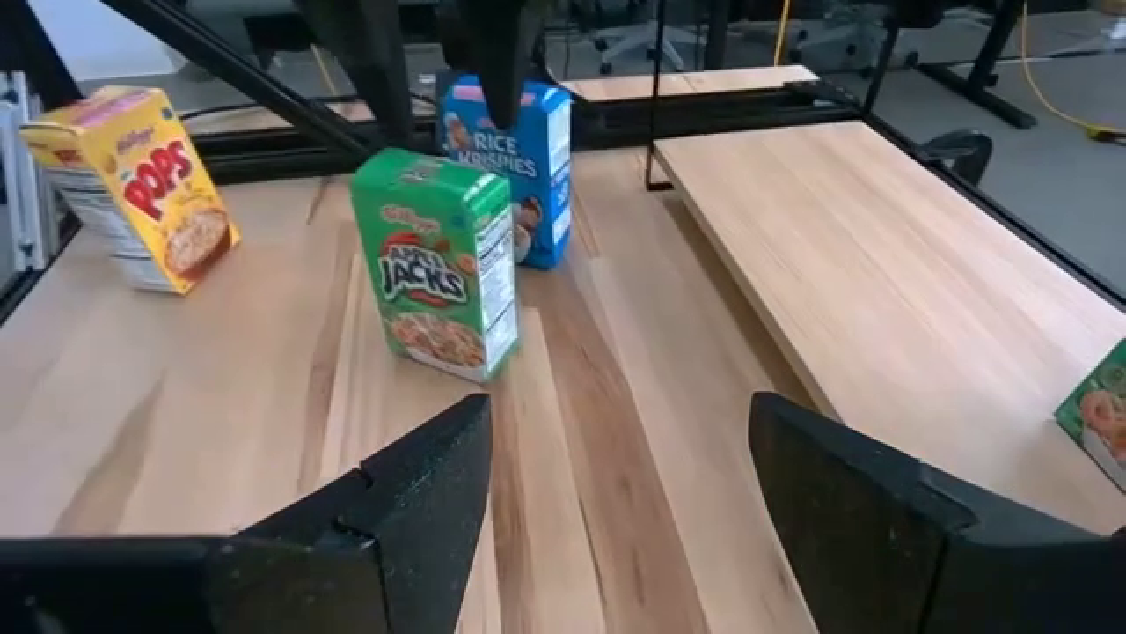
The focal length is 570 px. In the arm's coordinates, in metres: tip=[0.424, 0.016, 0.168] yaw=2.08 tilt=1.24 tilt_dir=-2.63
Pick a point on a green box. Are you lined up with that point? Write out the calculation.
Green box: pixel (433, 265)
Spot straight below the gripper: below the picture
Gap right in the picture ≈ -0.084 m
Gap up in the picture ≈ 0.174 m
Picture right, in the arm's axes = (cos(yaw), sin(yaw)) = (cos(2.08), sin(2.08)) = (-0.487, 0.873)
Picture up, in the arm's axes = (-sin(yaw), cos(yaw)) = (-0.873, -0.487)
Move = gap right * picture right + gap up * picture up = -0.084 * (-0.487, 0.873) + 0.174 * (-0.873, -0.487) = (-0.111, -0.158) m
Target = tip + move = (0.424, 0.016) + (-0.111, -0.158) = (0.313, -0.142) m
Distance to move = sqrt((-0.111)^2 + (-0.158)^2) = 0.193 m
Lined up (within 0.02 m)? 0.193 >= 0.02, so no
